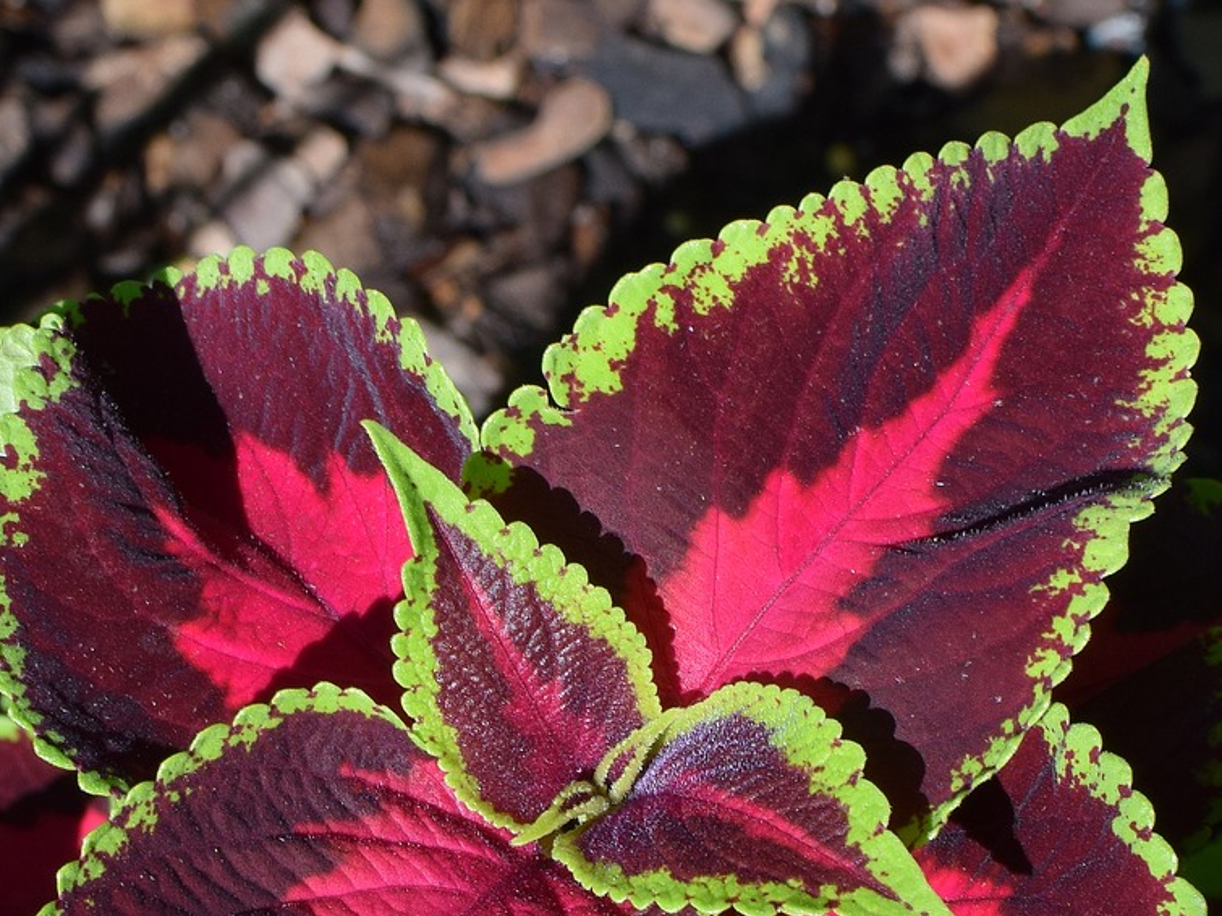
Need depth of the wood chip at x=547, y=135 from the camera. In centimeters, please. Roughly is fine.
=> Roughly 53 cm
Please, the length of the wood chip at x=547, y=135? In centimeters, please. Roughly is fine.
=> Roughly 3 cm
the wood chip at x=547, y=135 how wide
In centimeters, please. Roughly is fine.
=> Roughly 1 cm
